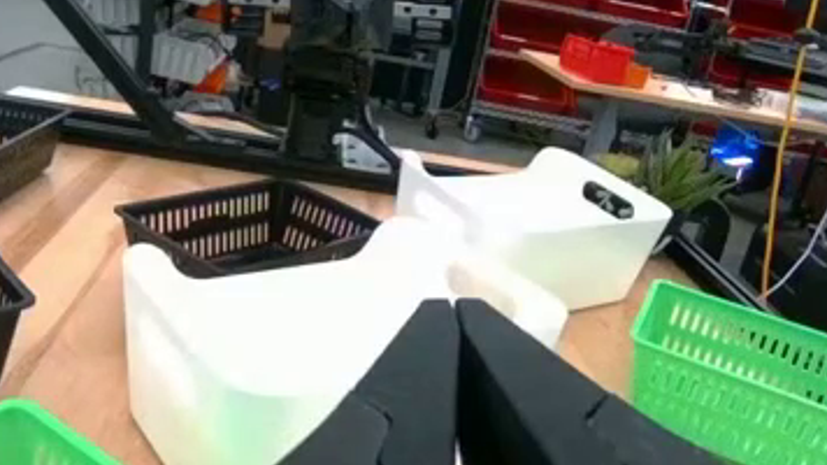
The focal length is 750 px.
**Question:** How far does the green basket at (763, 389) sit to either side of the jaws? Answer in a sentence.
**Answer:** Taken left-right from the claw, the green basket at (763, 389) is located 7.6 in to the right.

**Question:** Advance the TCP 23 in along its approach direction: would it remain short of the green basket at (763, 389)? True or false?
**Answer:** False.

